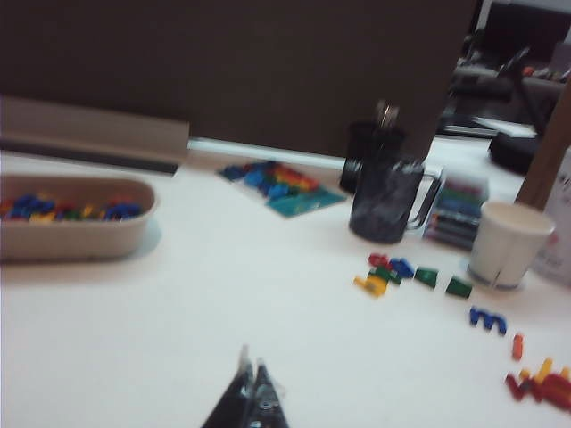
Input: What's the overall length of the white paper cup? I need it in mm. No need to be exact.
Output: 95
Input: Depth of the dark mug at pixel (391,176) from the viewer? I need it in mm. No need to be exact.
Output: 469
